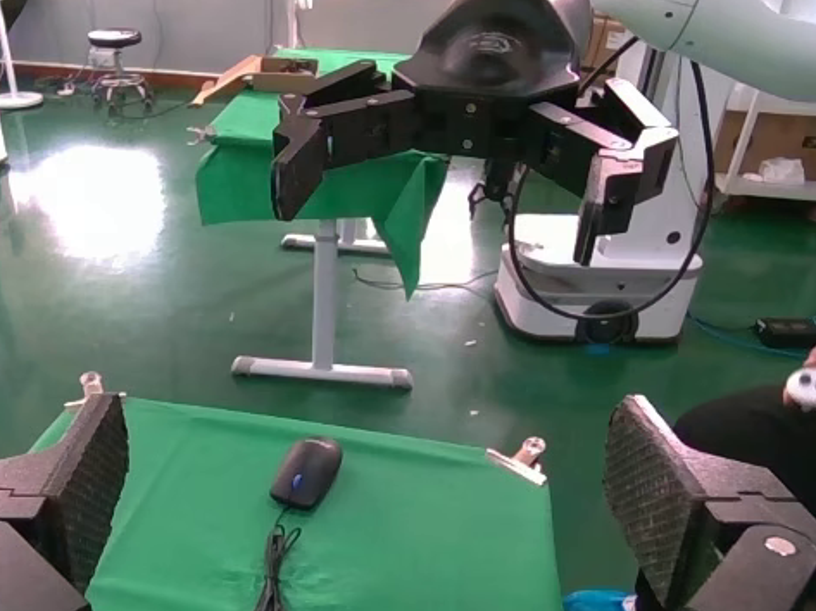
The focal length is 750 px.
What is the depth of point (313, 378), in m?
2.526
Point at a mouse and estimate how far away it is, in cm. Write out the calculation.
Pixel: (306, 470)
Opposite edges: (283, 461), (332, 485)
Size in pixels = √((332 − 283)² + (485 − 461)²) = 55 px
Real size ≈ 6.3 cm
Depth = focal length × real size / size in pixels = 750 × 6.3 / 55 = 85.9 cm
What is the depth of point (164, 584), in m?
0.727
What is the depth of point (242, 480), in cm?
85.6
